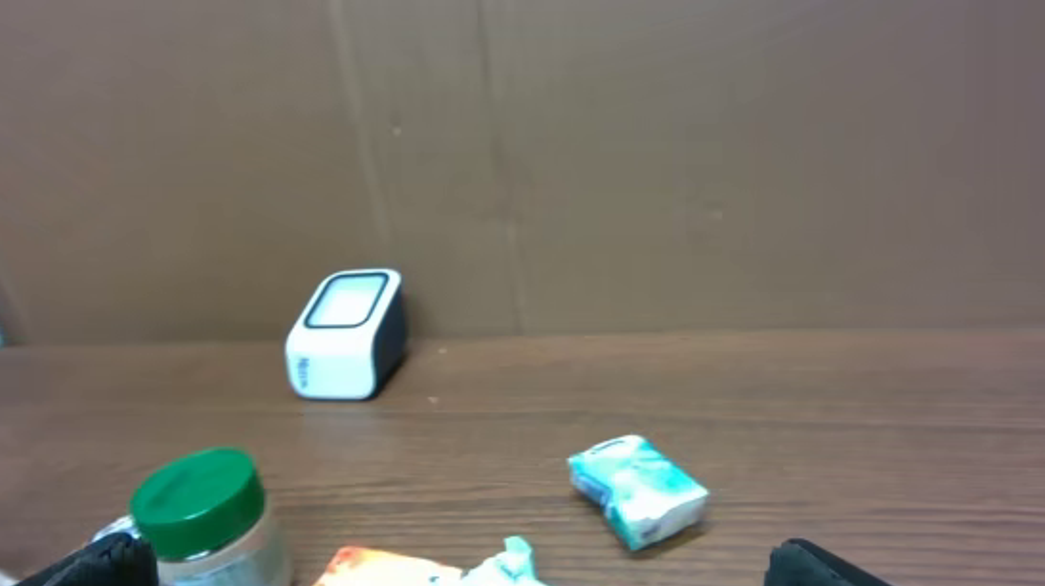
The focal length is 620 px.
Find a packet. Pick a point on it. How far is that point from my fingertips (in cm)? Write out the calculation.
Where the fingertips would meet: at (471, 568), depth ≈ 9.5 cm
Packet: at (650, 497), depth ≈ 34.7 cm
Ahead = object depth - fingertip depth = 34.7 - 9.5 = 25.2 cm
Right of the fingertips ≈ 10.0 cm
Down from the fingertips ≈ 5.3 cm
Distance = sqrt(ahead^2 + right^2 + down^2) = sqrt(25.2^2 + 10.0^2 + 5.3^2) = 27.6 cm
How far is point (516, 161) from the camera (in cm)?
58.8
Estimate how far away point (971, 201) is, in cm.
49.8
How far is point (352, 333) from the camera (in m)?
0.564
